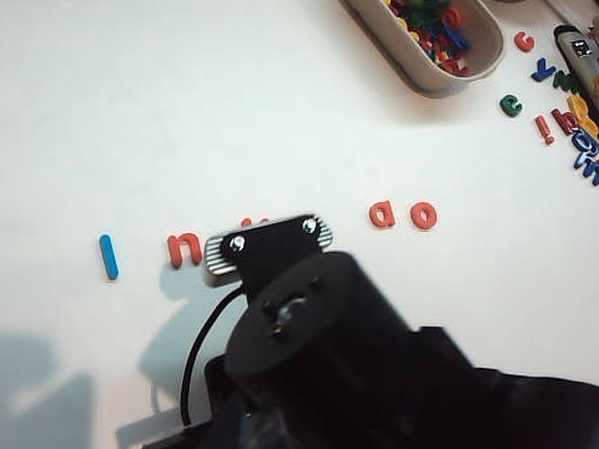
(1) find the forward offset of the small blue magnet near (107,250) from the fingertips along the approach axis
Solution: It's 260 millimeters.
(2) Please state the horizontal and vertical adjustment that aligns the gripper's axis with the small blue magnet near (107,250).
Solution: Go 131 millimeters left and 150 millimeters down.
